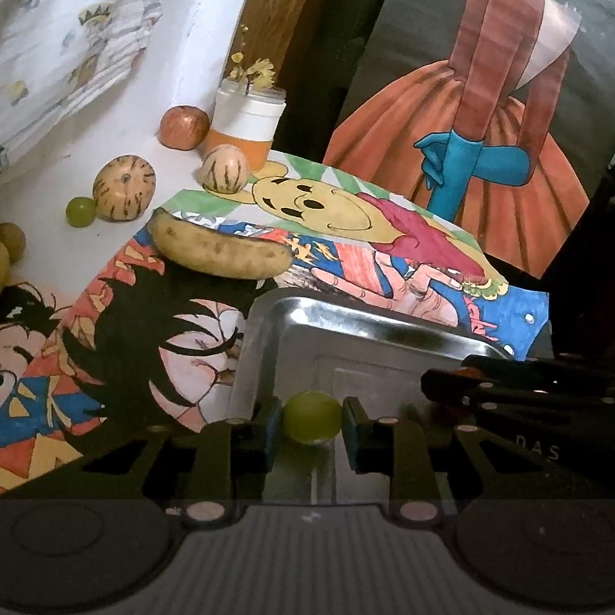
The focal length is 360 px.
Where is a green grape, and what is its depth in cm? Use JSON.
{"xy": [309, 414], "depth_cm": 15.5}
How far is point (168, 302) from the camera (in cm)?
20.8
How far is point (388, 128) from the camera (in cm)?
62.7
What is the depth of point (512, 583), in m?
0.036
